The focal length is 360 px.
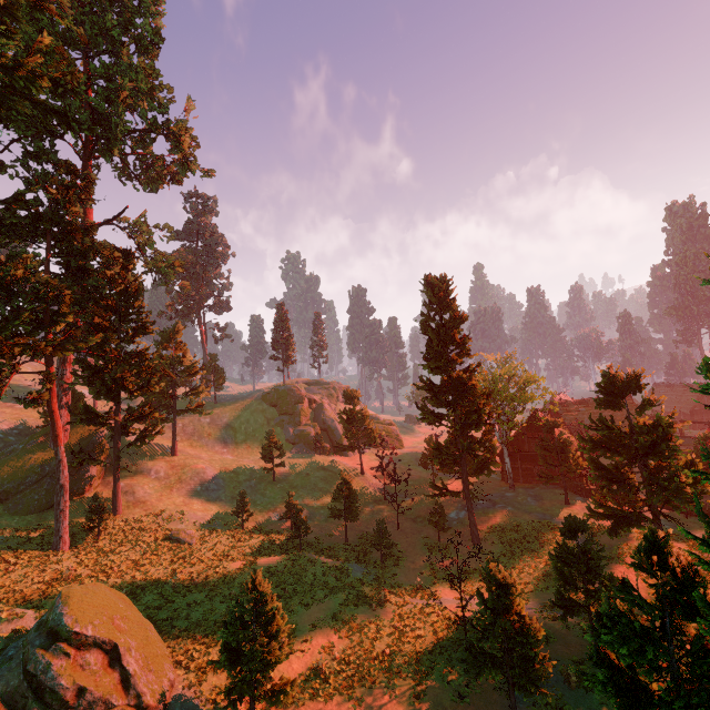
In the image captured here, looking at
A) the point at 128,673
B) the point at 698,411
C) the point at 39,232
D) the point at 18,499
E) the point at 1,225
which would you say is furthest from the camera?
the point at 698,411

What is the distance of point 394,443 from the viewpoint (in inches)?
2459

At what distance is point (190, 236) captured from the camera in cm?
7162

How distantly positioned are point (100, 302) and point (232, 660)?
28959 mm

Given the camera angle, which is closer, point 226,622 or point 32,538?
point 226,622

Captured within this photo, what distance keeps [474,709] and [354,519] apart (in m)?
19.4

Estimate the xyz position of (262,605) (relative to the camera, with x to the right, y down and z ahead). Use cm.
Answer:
(-379, 1023, 1452)

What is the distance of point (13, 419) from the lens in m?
40.9

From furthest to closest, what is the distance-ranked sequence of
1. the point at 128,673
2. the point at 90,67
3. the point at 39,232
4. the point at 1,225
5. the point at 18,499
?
the point at 90,67 > the point at 18,499 > the point at 39,232 > the point at 1,225 > the point at 128,673

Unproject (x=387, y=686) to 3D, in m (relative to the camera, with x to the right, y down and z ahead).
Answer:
(1.50, 15.19, 16.28)

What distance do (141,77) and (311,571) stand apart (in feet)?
146

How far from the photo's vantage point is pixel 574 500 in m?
36.2

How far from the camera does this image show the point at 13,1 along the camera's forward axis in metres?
21.5

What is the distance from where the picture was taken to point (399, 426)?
77.4 metres

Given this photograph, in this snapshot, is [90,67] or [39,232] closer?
[39,232]

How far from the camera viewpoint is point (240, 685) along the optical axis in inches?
510

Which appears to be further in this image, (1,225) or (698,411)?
(698,411)

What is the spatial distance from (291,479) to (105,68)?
46.5 meters

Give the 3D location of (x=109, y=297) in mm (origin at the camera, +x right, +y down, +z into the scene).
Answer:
(-21750, -5057, 31422)

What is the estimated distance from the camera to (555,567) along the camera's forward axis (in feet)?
61.4

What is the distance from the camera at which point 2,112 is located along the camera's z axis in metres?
24.4

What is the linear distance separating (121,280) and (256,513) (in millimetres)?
25698

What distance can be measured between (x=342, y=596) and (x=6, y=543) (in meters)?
24.0
